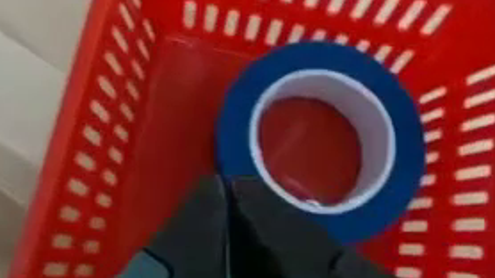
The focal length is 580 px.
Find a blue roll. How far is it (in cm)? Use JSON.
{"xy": [321, 72], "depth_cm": 17.1}
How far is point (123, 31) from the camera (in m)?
0.160
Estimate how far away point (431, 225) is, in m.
0.165
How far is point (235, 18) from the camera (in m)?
0.188
